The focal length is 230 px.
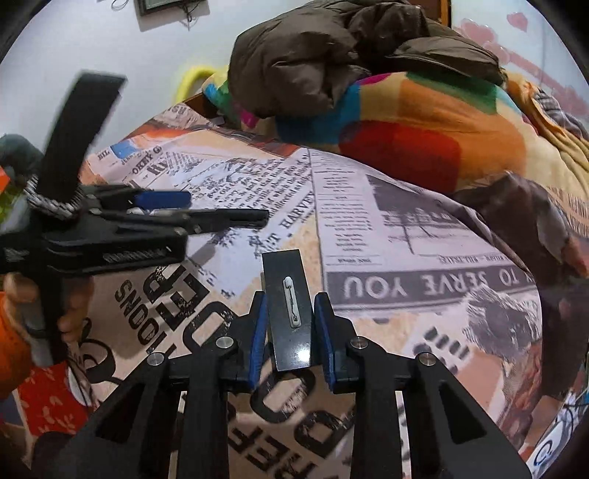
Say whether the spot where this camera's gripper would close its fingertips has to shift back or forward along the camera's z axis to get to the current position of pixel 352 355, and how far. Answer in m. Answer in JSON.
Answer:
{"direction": "back", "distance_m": 0.060}

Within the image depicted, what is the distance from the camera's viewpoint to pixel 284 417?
0.101m

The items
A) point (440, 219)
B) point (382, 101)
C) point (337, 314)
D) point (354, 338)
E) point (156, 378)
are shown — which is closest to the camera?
point (156, 378)

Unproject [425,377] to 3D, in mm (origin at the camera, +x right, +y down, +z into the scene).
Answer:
(43, 42, 52)

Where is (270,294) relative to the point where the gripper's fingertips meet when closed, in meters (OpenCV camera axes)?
(-0.011, -0.008, -0.001)

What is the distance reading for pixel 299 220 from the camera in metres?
0.184

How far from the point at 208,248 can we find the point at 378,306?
0.136 m

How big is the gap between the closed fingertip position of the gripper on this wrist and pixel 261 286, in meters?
0.032

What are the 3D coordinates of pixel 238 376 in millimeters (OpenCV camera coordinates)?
(-15, 42, 62)

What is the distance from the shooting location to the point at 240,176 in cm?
23.3

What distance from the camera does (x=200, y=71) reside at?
0.898 m

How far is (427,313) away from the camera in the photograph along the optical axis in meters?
0.124

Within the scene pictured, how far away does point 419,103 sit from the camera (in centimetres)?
21.2

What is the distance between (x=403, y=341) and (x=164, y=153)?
0.406 meters

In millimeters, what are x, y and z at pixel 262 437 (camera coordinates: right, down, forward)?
(-14, 111, 94)

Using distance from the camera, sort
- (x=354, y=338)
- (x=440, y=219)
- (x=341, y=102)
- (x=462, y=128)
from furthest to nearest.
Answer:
(x=341, y=102), (x=462, y=128), (x=440, y=219), (x=354, y=338)

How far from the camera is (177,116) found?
1.689ft

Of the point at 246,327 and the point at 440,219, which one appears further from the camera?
the point at 440,219

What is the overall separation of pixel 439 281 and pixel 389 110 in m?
0.227

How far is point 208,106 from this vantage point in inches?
23.19

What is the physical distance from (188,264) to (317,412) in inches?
5.63

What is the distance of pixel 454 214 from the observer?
18.2 centimetres

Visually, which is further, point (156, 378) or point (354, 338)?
point (354, 338)

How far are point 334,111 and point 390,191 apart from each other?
16.2 cm

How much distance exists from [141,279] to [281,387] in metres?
0.148

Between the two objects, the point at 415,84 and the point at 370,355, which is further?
the point at 415,84

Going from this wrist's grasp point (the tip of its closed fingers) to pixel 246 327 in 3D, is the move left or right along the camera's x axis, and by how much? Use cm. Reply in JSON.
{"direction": "left", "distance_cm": 1.7}
